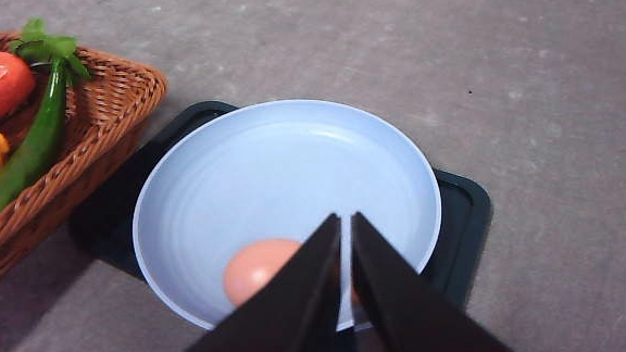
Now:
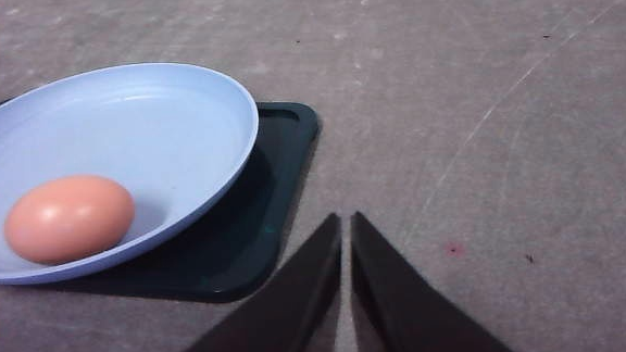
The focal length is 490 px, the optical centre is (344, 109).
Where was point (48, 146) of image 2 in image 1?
[242, 169]
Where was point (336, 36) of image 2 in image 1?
[511, 94]
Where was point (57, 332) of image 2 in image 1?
out of view
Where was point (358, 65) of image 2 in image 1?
[533, 141]
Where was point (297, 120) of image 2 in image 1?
[470, 203]
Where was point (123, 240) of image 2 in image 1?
hidden
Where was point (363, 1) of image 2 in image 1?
[543, 53]
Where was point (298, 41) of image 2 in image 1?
[470, 92]
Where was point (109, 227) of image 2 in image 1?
hidden
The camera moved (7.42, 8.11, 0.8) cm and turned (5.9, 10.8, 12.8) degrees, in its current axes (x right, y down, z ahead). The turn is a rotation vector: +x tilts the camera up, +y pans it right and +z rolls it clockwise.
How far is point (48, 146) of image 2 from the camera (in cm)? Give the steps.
Match in image 1: (242, 169)
Lens distortion: small
Corrected for the turn = (242, 169) rotated by (-5.9, -10.8, -12.8) degrees = (161, 260)
Shift in y = 260 - 146 = 114 px
Pixels from centre = 260 - 109 = 151 px
Depth = (focal length * move down - pixels from centre * move ahead) / shift = (490 * 8.11 - 151 * 0.8) / 114 = (3973.9 - 120.8) / 114 = 3853.1 / 114 = 33.8 cm
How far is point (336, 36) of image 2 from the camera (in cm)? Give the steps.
Match in image 1: (511, 94)
Lens distortion: small
Corrected for the turn = (511, 94) rotated by (-5.9, -10.8, -12.8) degrees = (412, 119)
Shift in y = 119 - 36 = 83 px
Pixels from centre = 119 - 109 = 10 px
Depth = (focal length * move down - pixels from centre * move ahead) / shift = (490 * 8.11 - 10 * 0.8) / 83 = (3973.9 - 8) / 83 = 3965.9 / 83 = 47.8 cm
